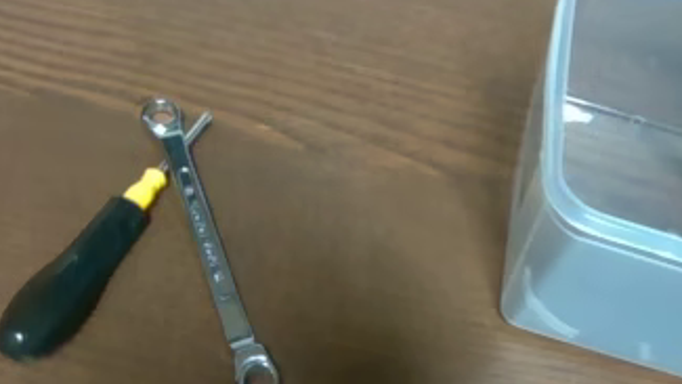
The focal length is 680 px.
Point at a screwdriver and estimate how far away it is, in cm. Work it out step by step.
Position in the image: (51, 307)
Edges: (4, 354), (146, 212)
Size in the image = sqrt((146 - 4)**2 + (354 - 212)**2) = 201 px
Physical size ~ 8.0 cm
Depth = focal length * physical size / size in the image = 680 * 8.0 / 201 = 27.1 cm
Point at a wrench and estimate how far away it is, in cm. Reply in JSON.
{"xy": [257, 372], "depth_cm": 27.4}
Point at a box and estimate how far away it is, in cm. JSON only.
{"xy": [680, 246], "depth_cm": 22.9}
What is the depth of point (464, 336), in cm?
30.1
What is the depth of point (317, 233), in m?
0.321
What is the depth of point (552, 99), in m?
0.262
